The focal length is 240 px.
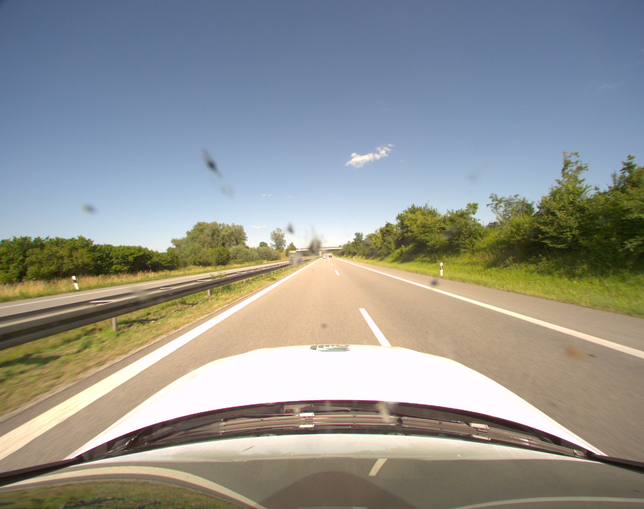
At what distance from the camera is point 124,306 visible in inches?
191

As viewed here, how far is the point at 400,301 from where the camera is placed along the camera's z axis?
7.75m

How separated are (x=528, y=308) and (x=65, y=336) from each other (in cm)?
1045

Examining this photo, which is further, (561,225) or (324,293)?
(561,225)

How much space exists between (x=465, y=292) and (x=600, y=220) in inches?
295

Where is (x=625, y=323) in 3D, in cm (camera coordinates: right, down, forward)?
(627, 146, 505)

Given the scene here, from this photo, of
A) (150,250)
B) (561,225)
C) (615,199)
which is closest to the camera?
(615,199)

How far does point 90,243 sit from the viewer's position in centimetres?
2674

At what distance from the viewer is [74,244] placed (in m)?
26.2

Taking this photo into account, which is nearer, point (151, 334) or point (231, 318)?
point (151, 334)

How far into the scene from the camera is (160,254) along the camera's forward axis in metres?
37.7

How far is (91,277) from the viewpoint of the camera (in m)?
23.2

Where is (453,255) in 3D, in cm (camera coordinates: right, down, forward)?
(1146, 21, 2173)

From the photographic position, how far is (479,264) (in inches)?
679

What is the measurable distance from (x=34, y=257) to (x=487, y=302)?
1342 inches

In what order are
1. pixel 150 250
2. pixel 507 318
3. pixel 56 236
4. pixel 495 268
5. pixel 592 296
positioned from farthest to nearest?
pixel 150 250
pixel 56 236
pixel 495 268
pixel 592 296
pixel 507 318

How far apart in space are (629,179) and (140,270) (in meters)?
47.5

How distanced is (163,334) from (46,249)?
94.4 feet

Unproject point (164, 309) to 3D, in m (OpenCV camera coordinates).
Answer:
(-4.51, 1.55, 6.71)

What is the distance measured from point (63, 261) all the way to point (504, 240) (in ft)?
124

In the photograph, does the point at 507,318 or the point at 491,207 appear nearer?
the point at 507,318

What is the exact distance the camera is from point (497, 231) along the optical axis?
19.5 m

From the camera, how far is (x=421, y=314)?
239 inches
